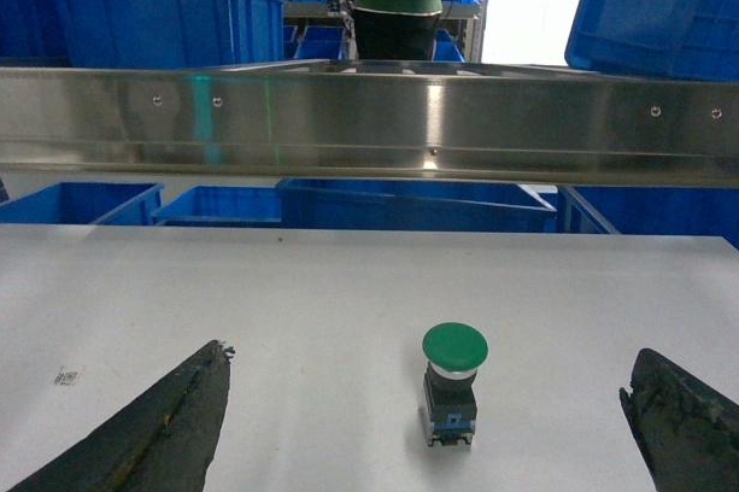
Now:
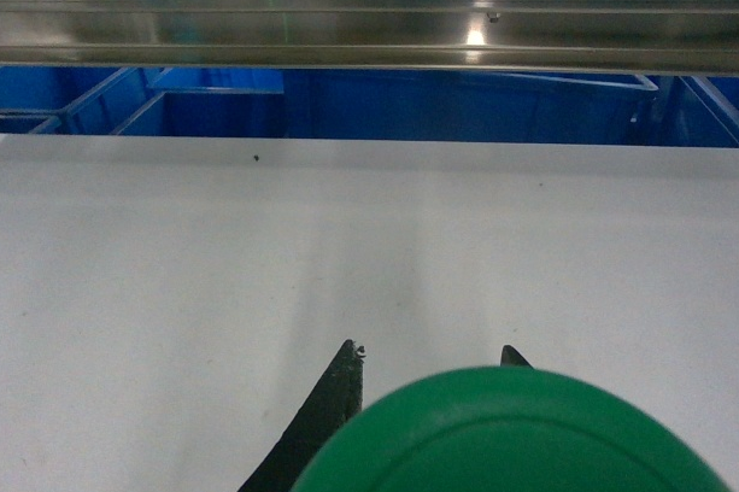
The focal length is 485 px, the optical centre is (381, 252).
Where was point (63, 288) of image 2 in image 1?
[156, 310]
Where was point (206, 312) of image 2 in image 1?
[257, 321]
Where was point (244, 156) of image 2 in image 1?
[271, 238]
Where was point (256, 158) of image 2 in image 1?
[280, 240]
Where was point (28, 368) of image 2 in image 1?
[141, 351]
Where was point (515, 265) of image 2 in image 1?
[454, 295]
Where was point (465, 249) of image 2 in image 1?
[422, 287]
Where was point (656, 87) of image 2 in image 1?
[555, 209]
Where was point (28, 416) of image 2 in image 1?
[147, 374]
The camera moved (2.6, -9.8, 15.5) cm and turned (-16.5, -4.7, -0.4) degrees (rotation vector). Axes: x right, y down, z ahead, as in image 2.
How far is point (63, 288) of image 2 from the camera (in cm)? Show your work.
Match in image 1: (156, 310)
Lens distortion: small
Corrected for the turn = (156, 310) rotated by (16.5, 4.7, 0.4) degrees = (201, 168)
Parallax in x = 201 - 63 = 138 px
Pixels from centre = 201 - 381 = -180 px
Depth = (focal length * move right - pixels from centre * move ahead) / parallax = (485 * 2.6 - (-180) * 15.5) / 138 = (1261 - (-2790)) / 138 = 4051 / 138 = 29.4 cm
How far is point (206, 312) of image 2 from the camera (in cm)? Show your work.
Match in image 1: (257, 321)
Lens distortion: small
Corrected for the turn = (257, 321) rotated by (16.5, 4.7, 0.4) degrees = (299, 180)
Parallax in y = 180 - 312 = -132 px
Pixels from centre = 180 - 252 = -72 px
Depth = (focal length * move down - pixels from centre * move ahead) / parallax = (485 * (-9.8) - (-72) * 15.5) / (-132) = (-4753 - (-1116)) / (-132) = -3637 / (-132) = 27.6 cm
